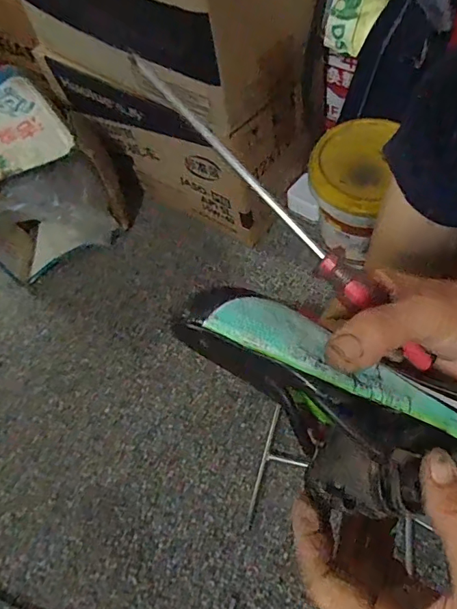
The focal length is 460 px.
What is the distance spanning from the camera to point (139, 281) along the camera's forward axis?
81.6 cm

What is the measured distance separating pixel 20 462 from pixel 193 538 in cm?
27.6

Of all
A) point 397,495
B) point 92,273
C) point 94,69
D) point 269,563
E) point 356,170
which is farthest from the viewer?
point 92,273

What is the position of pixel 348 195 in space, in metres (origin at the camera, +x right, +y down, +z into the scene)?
(0.169, -0.151, 0.625)

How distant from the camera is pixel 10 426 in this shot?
723 mm

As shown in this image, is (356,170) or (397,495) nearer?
(397,495)

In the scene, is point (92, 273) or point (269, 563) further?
point (92, 273)

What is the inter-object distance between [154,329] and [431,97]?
0.537 meters

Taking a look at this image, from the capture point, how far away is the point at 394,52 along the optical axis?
60.8 cm

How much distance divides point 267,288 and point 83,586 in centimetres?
48.5

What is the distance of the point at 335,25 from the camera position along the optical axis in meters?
0.625

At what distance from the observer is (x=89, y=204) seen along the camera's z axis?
0.808 metres

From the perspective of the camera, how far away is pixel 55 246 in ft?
2.807

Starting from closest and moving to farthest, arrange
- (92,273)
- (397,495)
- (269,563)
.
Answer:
(397,495) → (269,563) → (92,273)

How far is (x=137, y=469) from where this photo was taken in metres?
0.650

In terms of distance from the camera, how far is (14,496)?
66.5cm

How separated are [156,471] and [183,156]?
46.2cm

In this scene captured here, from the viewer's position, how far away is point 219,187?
2.388ft

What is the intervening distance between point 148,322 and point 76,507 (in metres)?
0.282

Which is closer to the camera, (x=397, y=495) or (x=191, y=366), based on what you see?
(x=397, y=495)

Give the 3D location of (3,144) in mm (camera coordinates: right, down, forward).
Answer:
(-320, -233, 733)

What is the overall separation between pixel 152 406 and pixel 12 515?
22.0cm

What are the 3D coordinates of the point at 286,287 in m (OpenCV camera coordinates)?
(0.100, -0.028, 0.759)
